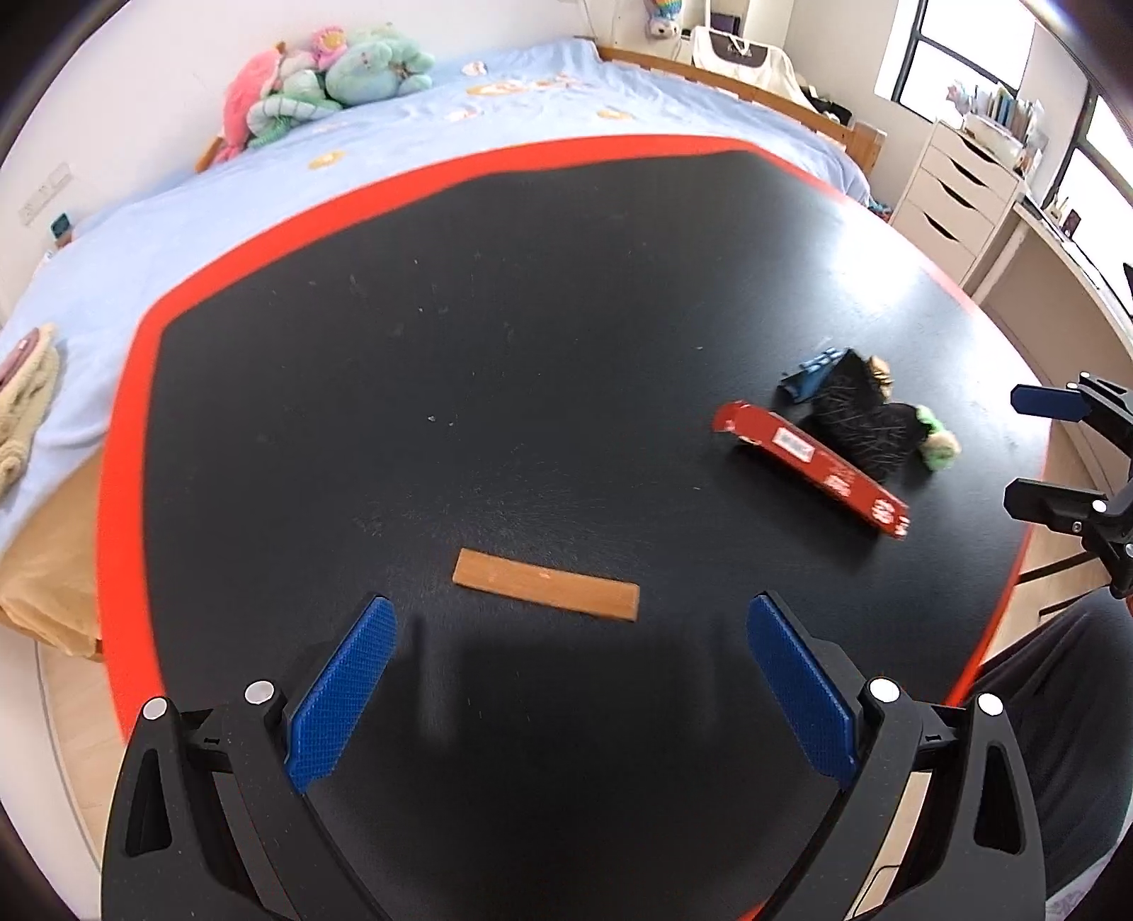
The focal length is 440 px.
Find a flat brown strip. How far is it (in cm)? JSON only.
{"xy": [545, 586], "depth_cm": 13.8}
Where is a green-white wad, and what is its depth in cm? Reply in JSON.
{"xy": [938, 441], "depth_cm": 16.4}
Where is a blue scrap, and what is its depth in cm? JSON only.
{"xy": [811, 373], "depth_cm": 17.4}
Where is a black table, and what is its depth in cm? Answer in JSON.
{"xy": [496, 341], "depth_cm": 19.4}
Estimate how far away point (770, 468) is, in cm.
16.9
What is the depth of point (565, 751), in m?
0.117
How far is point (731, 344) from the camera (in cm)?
20.3
